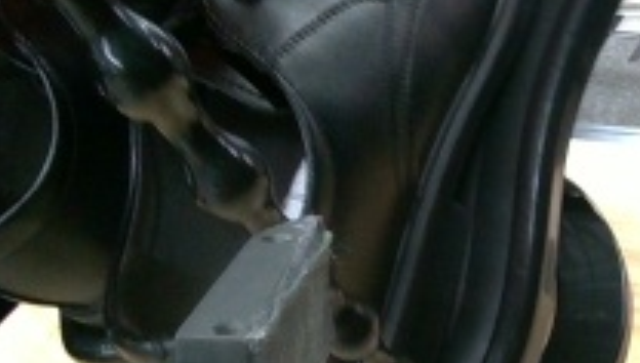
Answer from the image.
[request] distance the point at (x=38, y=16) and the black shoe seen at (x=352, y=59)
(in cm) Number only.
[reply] 14.1
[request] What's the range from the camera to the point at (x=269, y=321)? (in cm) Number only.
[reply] 7.3
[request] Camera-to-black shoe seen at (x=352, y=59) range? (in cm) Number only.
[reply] 20.9
